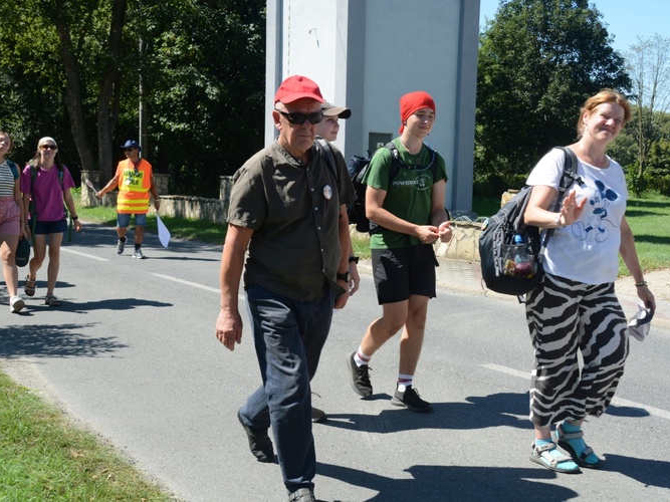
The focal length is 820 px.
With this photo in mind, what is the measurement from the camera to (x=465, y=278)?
1193 cm

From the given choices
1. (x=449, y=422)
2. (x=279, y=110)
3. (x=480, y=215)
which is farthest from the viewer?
(x=480, y=215)

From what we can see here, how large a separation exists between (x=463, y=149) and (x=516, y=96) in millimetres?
28104

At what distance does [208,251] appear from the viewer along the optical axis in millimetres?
15811

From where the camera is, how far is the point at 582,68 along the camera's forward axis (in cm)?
4653

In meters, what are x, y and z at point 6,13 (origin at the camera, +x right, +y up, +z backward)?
(-10.23, 7.40, -25.60)

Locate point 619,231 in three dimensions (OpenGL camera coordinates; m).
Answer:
(1.49, 0.10, -4.25)

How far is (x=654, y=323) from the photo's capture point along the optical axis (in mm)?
8744

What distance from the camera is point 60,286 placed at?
10.8 meters

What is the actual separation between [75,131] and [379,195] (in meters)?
27.8

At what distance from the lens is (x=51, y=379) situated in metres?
6.21

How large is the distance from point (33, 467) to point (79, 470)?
0.74 ft

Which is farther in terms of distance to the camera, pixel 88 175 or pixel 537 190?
pixel 88 175

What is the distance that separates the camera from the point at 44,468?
4.11 m

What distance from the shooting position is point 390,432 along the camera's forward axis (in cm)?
502

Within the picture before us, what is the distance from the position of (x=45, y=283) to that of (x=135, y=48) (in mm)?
24772

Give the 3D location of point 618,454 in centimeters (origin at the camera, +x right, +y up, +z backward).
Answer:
(162, -116, -463)

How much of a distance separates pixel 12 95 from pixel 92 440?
37718 millimetres

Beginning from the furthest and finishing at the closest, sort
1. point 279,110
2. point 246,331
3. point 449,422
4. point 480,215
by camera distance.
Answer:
point 480,215
point 246,331
point 449,422
point 279,110

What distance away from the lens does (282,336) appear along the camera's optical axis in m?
3.78

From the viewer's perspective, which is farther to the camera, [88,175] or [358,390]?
[88,175]

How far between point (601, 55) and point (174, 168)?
26296mm

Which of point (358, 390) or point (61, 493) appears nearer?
point (61, 493)
